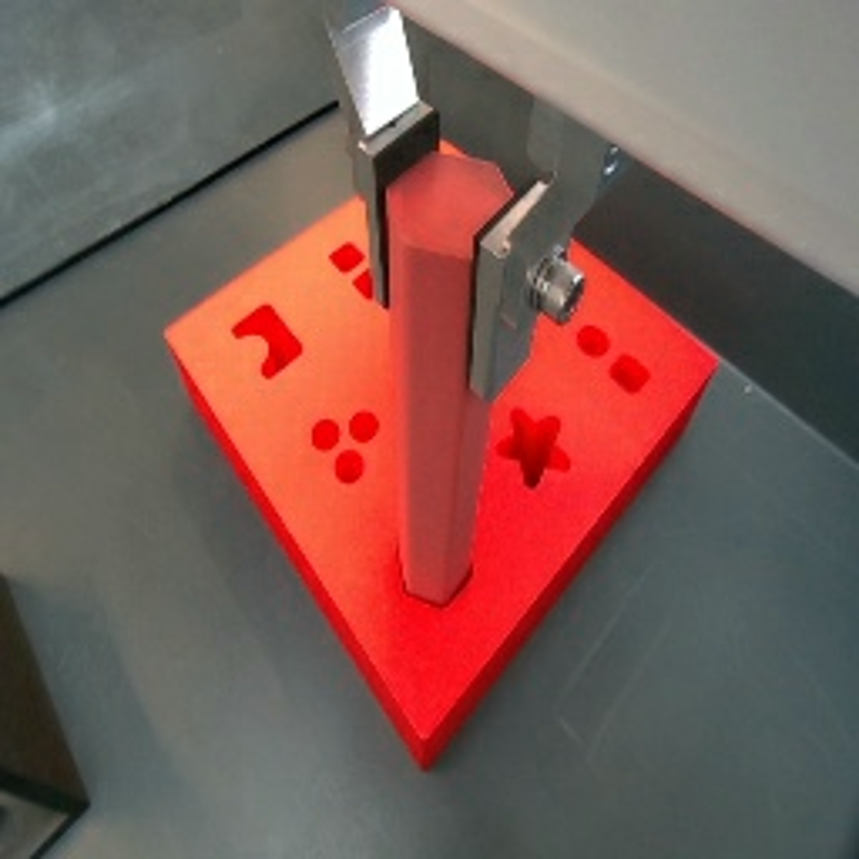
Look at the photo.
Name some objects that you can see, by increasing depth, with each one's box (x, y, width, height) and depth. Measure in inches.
- red shape sorting board: [389, 154, 121, 450]; 4.8 in
- red shape sorting board: [168, 201, 547, 564]; 12.8 in

